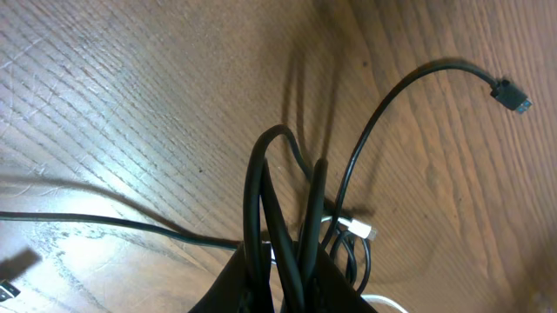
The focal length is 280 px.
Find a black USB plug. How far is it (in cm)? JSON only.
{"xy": [507, 94], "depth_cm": 22.8}
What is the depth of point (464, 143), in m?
0.239
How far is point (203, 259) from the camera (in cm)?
21.3
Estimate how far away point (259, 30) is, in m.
0.164
